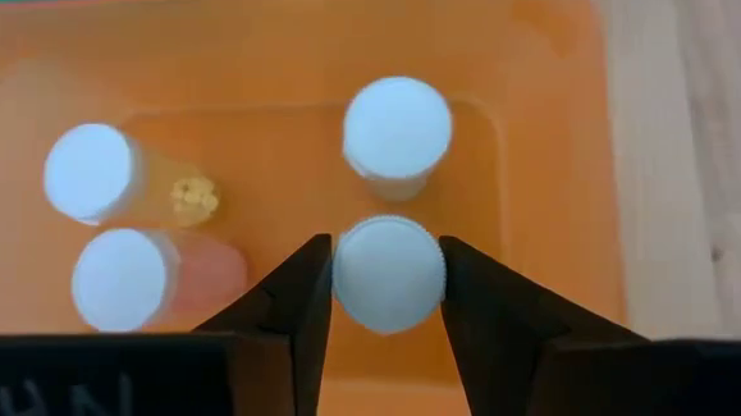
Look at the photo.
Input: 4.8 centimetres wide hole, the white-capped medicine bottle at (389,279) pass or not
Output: yes
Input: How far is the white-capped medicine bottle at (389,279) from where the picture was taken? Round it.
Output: That's 0.09 metres.
